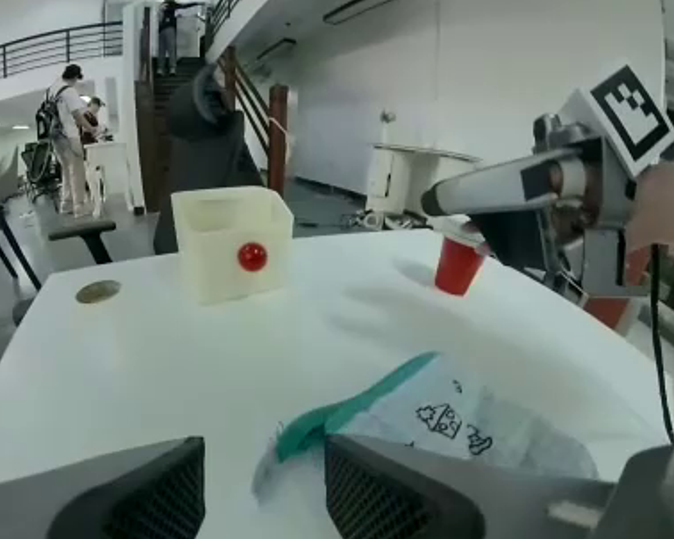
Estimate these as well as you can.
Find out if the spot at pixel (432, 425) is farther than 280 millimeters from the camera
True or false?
False.

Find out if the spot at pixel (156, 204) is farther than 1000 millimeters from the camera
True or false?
True.

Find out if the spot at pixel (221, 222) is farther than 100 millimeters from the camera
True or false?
True.

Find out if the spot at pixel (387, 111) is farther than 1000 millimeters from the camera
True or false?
True.

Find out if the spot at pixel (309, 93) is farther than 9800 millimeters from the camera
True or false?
False.

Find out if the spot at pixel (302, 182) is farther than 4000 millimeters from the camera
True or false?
True.

